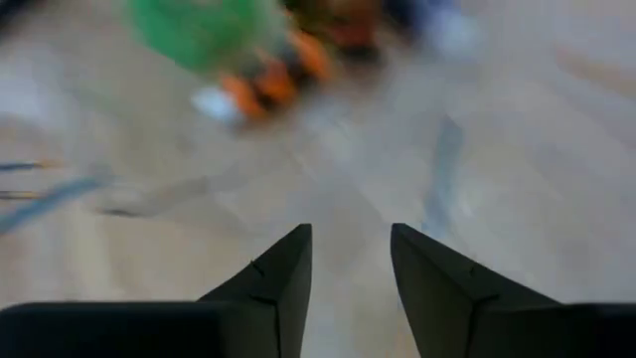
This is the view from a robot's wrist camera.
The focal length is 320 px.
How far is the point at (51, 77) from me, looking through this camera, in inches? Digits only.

16

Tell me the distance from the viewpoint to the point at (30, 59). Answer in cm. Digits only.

42

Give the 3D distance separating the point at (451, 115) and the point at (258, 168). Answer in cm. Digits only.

15

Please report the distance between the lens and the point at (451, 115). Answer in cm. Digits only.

23

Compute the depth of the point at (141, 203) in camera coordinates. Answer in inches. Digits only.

11

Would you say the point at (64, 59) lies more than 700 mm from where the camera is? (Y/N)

N

